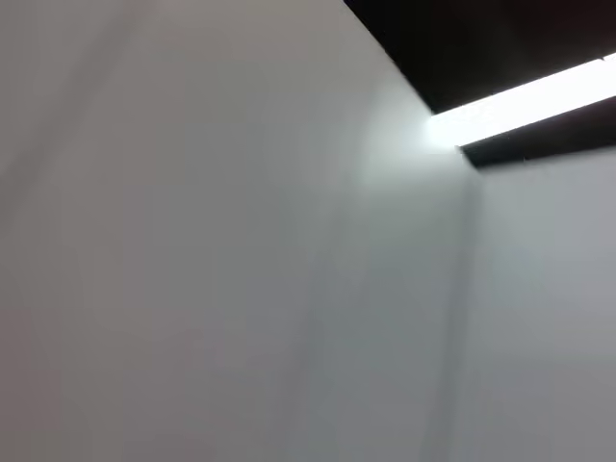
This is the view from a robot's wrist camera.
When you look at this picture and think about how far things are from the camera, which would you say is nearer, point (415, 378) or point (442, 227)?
point (415, 378)

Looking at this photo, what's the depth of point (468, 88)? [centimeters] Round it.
223

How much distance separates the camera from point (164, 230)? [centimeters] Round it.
46

